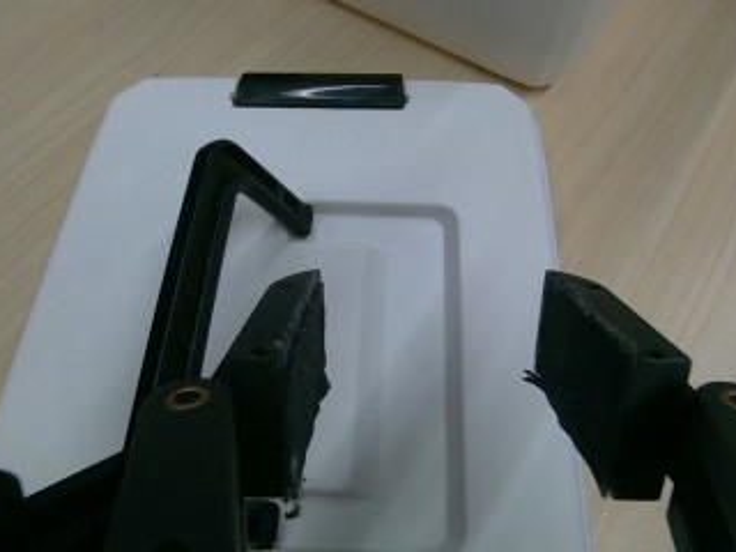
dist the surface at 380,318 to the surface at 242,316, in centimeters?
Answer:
Around 4.5 cm.
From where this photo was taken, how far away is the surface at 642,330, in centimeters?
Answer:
It's 7.7 cm away.
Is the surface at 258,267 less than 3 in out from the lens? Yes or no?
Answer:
No.
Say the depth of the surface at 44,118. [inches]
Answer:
Looks like 9.5 in.
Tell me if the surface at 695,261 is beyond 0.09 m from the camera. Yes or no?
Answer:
Yes.
